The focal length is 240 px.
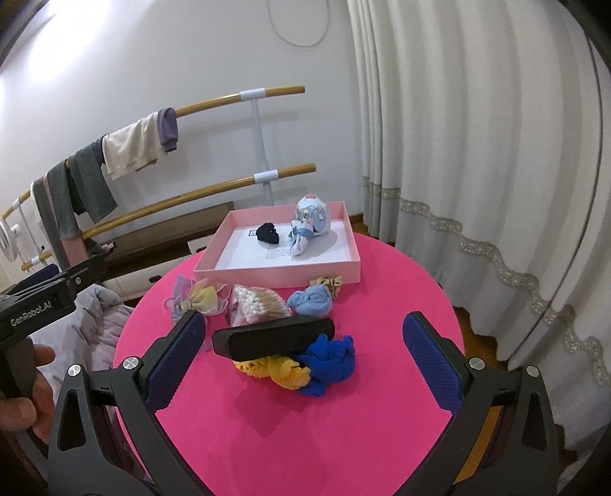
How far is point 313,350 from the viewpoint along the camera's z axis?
0.244 m

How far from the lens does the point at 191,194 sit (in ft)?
3.793

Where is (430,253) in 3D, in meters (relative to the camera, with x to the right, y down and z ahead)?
(0.704, 0.033, 1.167)

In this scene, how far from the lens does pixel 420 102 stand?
893mm

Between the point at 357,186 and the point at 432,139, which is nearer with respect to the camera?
the point at 432,139

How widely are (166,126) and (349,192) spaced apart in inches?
56.49

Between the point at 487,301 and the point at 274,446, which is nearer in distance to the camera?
the point at 274,446

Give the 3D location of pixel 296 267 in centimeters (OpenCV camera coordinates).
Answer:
(-0.9, 3.2, 37.2)

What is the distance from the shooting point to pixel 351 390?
0.235 m

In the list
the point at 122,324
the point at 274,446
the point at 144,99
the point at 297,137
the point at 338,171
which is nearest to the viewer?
the point at 274,446

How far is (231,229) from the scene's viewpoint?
575 mm

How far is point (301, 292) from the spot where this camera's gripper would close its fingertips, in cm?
21.9

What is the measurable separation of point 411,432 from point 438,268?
1.208 meters

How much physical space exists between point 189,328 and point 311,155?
166.4 centimetres

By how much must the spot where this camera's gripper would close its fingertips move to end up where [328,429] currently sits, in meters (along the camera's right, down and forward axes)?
(0.027, 0.159, 0.069)

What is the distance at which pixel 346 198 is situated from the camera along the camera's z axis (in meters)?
1.890

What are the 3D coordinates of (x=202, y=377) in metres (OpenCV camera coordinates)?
(-0.135, 0.174, 0.261)

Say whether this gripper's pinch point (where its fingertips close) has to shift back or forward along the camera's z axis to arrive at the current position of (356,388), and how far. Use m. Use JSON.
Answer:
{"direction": "forward", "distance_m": 0.108}

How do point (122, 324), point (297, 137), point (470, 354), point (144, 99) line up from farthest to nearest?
point (297, 137)
point (144, 99)
point (470, 354)
point (122, 324)

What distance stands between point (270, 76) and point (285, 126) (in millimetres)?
365

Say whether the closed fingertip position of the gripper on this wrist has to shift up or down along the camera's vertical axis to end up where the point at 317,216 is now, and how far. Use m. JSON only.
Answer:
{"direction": "up", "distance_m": 0.098}

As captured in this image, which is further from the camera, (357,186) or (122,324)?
(357,186)

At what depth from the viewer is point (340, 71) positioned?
1.286 m

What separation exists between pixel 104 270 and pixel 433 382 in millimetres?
1708

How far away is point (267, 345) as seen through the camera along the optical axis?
8.81 inches

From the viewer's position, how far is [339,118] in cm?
149.4

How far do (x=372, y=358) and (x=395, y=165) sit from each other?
127.6cm
